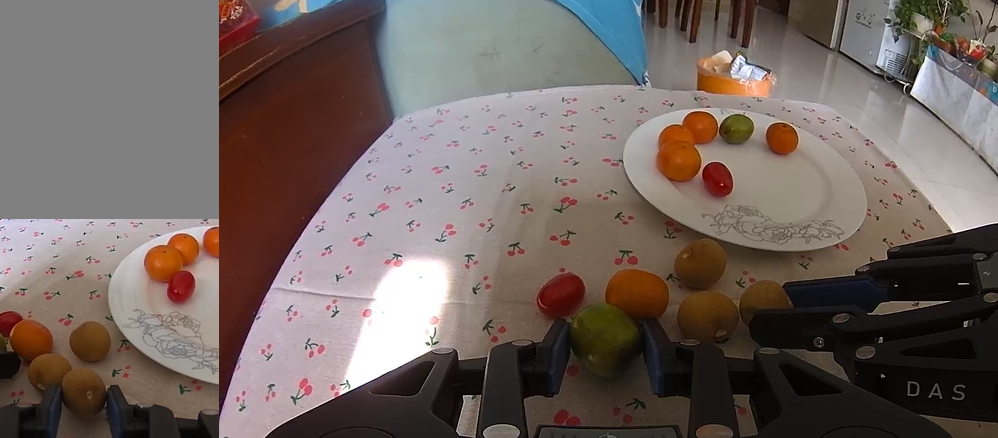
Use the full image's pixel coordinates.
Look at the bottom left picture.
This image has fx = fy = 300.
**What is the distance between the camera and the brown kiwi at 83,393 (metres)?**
0.140

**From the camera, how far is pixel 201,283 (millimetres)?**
246

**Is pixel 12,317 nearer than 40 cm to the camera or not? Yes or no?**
Yes.

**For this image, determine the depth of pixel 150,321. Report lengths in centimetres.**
21.4

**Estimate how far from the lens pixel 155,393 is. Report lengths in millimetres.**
180

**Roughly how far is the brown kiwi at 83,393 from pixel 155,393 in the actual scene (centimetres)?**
5.7

